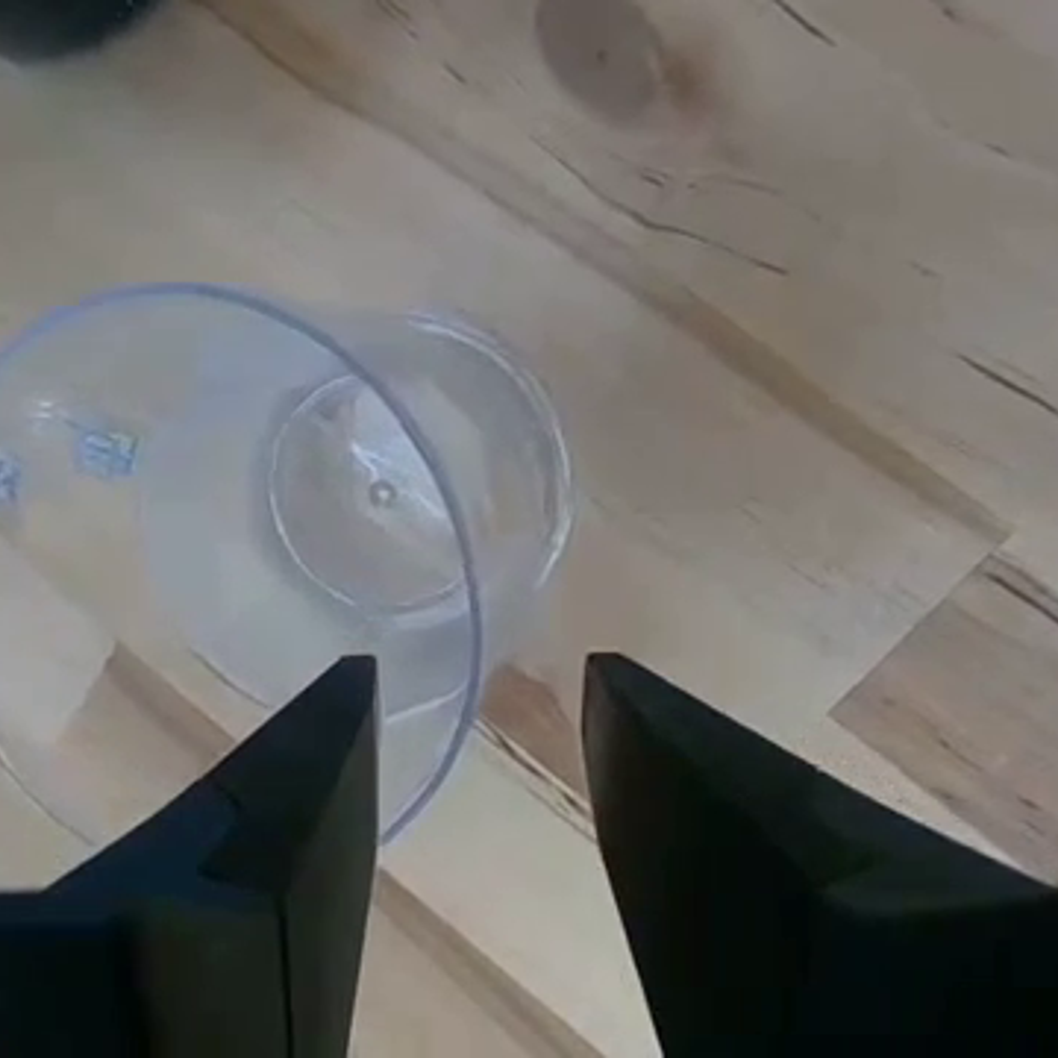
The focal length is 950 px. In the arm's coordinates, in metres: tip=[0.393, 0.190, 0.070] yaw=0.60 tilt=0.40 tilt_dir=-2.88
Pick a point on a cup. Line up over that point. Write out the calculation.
Cup: at (216, 545)
Where the gripper would land: (614, 542)
Error right in the picture ≈ -0.083 m
Error up in the picture ≈ -0.006 m
Picture right, in the arm's axes = (cos(yaw), sin(yaw)) = (cos(0.60), sin(0.60)) = (0.825, 0.565)
Picture up, in the arm's axes = (-sin(yaw), cos(yaw)) = (-0.565, 0.825)
Move = error right × picture right + error up × picture up = -0.083 × (0.825, 0.565) + (-0.006) × (-0.565, 0.825) = (-0.065, -0.052) m
New position = tip + move = (0.393, 0.190) + (-0.065, -0.052) = (0.328, 0.138) m
Length of the move = √((-0.065)² + (-0.052)²) = 0.083 m
Lined up before moving (within 0.02 m)? 0.083 ≥ 0.02, so no
